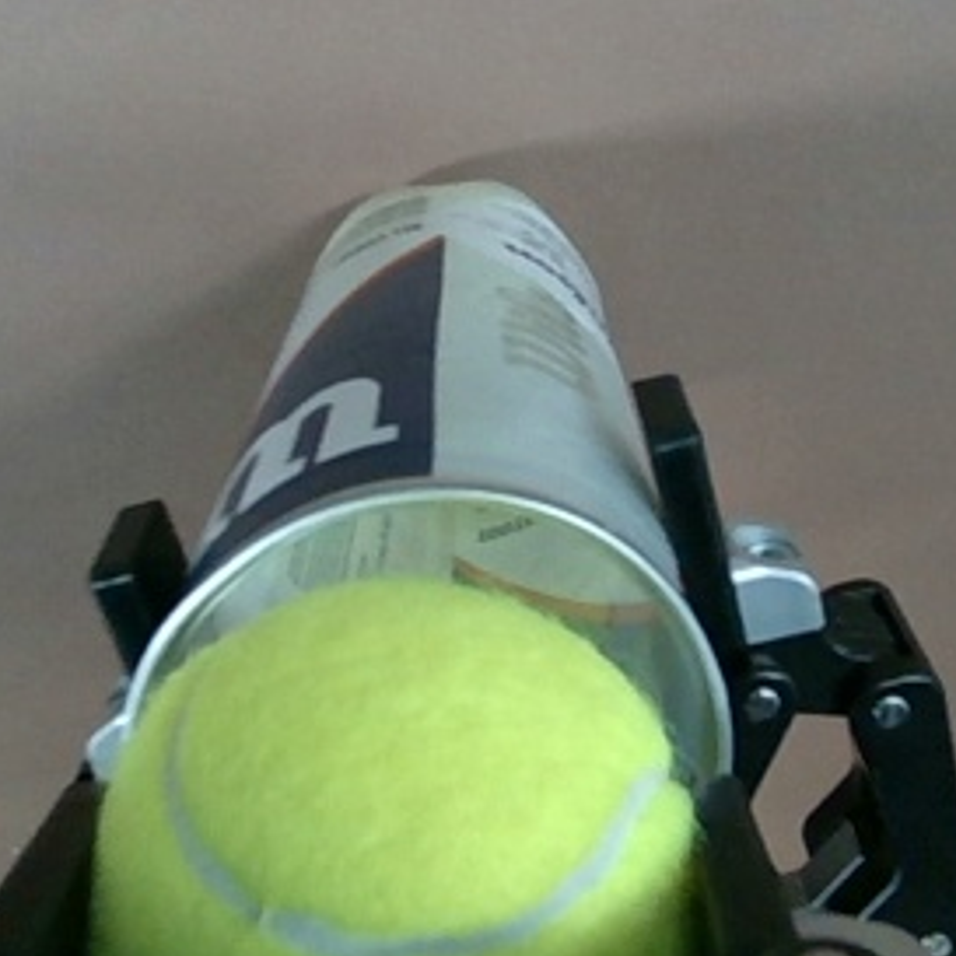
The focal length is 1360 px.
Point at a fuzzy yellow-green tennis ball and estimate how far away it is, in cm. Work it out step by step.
Position in the image: (393, 856)
Endpoints: (96, 875), (695, 875)
Size in the image = 695 - 96 = 599 px
Real size ≈ 5.8 cm
Distance = focal length · real size / size in the image = 1360 · 5.8 / 599 = 13.2 cm
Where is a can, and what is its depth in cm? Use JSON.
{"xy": [449, 421], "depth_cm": 18.4}
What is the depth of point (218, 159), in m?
0.35
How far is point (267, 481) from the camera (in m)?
0.18
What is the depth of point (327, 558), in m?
0.17
